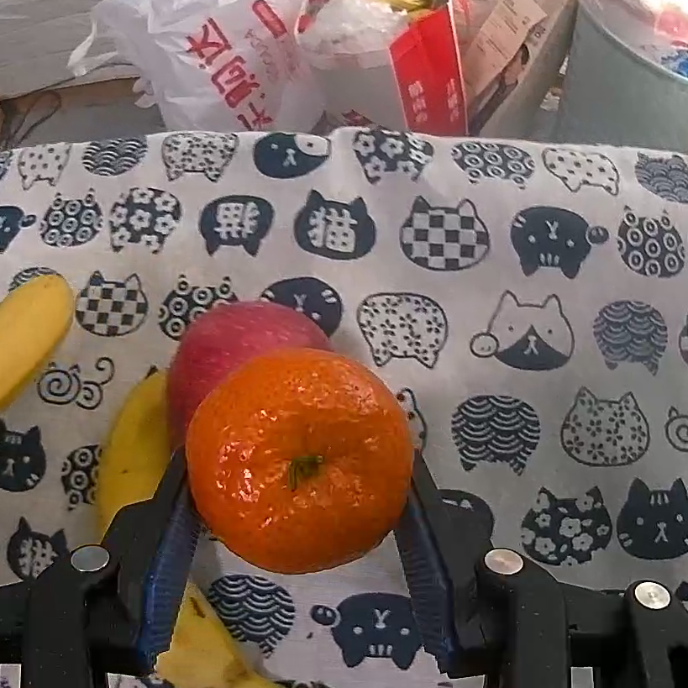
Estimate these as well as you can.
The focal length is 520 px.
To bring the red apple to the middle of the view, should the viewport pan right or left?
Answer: left
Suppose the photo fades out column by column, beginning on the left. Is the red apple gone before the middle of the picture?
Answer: yes
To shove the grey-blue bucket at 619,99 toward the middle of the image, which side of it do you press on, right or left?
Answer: right
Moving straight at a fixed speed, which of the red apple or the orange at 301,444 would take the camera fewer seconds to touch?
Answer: the orange
